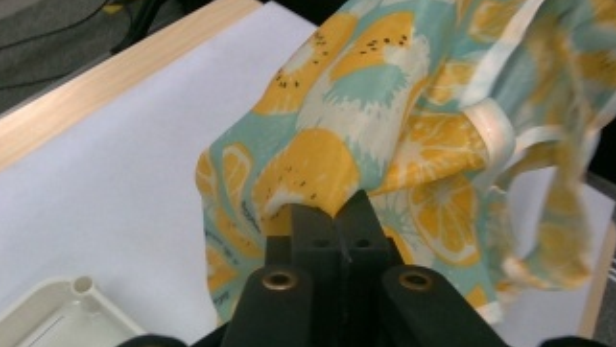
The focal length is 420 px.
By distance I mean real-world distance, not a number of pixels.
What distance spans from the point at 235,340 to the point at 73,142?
1.336ft

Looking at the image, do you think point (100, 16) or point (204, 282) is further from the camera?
point (100, 16)

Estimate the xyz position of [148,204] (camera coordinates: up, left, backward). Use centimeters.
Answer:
(-2.8, 14.7, -37.5)

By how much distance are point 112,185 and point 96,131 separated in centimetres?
6.8

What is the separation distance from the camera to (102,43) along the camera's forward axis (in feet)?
4.601

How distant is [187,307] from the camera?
0.329 metres

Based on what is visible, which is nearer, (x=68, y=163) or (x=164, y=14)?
(x=68, y=163)

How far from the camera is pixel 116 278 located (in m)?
0.330

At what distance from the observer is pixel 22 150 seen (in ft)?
1.277

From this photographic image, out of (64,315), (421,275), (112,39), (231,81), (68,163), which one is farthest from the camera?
(112,39)

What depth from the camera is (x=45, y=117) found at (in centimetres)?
42.1

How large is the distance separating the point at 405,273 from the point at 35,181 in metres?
0.394

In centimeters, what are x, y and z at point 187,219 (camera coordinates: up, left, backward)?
(-4.2, 11.1, -37.4)

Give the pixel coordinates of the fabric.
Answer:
(329, 163)

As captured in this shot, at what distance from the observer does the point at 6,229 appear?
33.4cm

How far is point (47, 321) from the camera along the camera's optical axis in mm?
298

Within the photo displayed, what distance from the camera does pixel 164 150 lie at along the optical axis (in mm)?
411

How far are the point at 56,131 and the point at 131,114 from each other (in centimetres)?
7.6
